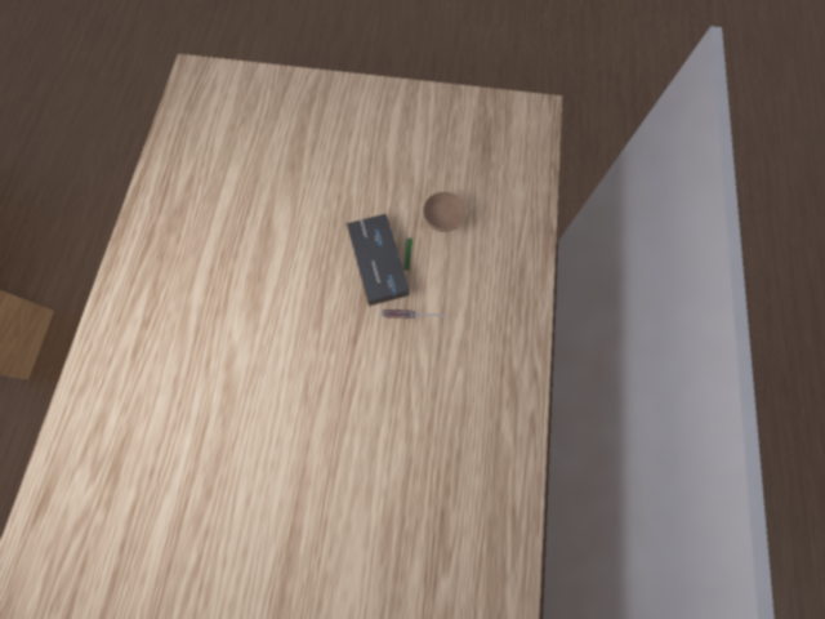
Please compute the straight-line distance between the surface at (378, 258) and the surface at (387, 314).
11 cm

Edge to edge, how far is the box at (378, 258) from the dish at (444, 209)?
7 cm

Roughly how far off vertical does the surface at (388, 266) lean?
90°

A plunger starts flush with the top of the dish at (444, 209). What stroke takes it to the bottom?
3 cm

